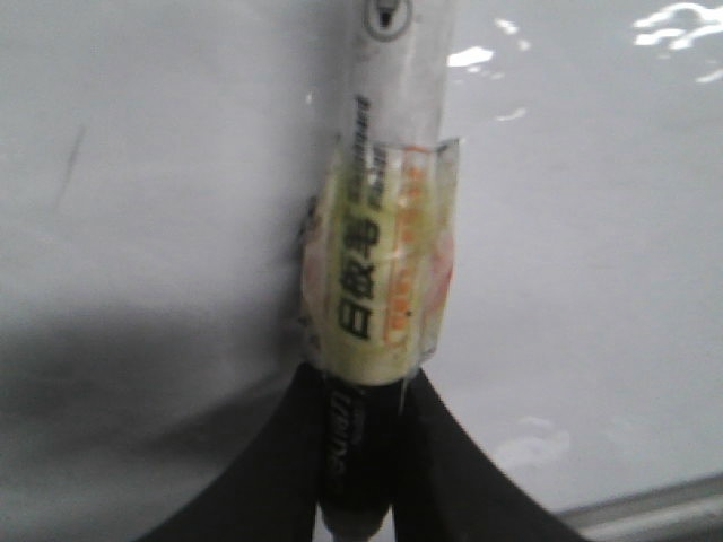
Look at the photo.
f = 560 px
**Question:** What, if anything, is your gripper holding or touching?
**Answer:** My gripper is holding a marker pen.

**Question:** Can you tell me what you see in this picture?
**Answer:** A white marker with a yellow label and a dark section near one end is at the black gripper jaws, in front of a shiny pale grey surface.

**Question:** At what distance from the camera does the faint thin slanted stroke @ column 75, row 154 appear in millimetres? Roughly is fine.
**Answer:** approximately 107mm

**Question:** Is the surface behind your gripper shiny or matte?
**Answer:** Shiny, with bright reflections

